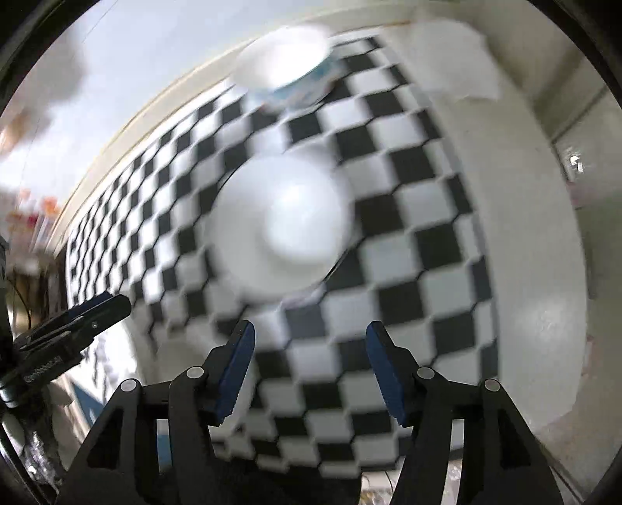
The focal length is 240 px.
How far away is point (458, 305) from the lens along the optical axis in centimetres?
16.4

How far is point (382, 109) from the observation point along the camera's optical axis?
18.6 centimetres

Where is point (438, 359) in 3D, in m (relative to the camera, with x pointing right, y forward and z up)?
(0.109, 0.168, -0.080)

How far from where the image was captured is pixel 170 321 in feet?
0.854

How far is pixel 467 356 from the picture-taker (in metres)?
0.159

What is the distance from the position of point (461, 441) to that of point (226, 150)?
1.320 feet

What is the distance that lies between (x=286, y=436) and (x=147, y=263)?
28.3cm

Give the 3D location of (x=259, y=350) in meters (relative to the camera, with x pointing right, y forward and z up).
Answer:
(-0.048, 0.219, -0.085)

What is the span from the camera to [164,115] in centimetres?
28.8

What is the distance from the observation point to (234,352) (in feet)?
0.278

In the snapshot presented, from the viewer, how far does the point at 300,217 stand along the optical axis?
0.685 feet

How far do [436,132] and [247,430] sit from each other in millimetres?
371

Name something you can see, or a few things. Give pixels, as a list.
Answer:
- white table [537,272]

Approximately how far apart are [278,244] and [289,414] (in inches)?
6.78

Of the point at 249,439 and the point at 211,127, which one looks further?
the point at 211,127

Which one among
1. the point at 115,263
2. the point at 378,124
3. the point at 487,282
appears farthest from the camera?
the point at 115,263

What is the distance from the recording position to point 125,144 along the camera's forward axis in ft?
1.023

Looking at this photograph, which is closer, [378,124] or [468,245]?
[468,245]
